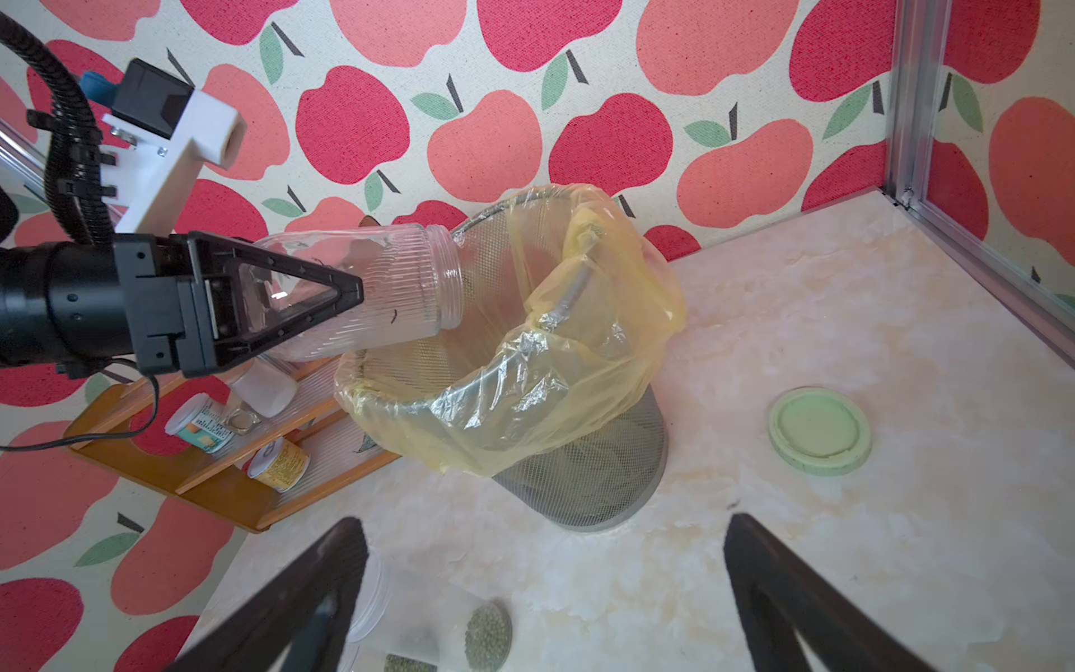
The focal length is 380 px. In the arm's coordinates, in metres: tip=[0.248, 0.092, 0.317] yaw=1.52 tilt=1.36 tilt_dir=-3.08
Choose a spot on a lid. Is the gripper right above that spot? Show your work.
Lid: at (819, 428)
Spot straight below the gripper: below the image
Offset right in the image ≈ 0.142 m
Offset up in the image ≈ 0.180 m
Image right, in the arm's axes = (cos(yaw), sin(yaw)) = (cos(1.52), sin(1.52)) = (0.051, 0.999)
Image up, in the arm's axes = (-sin(yaw), cos(yaw)) = (-0.999, 0.051)
Move = offset right × image right + offset up × image up = 0.142 × (0.051, 0.999) + 0.180 × (-0.999, 0.051) = (-0.173, 0.151) m
Target = tip + move = (0.248, 0.092) + (-0.173, 0.151) = (0.075, 0.243) m
Length of the move = √((-0.173)² + 0.151²) = 0.230 m
Lined up (within 0.02 m)? 0.230 ≥ 0.02, so no
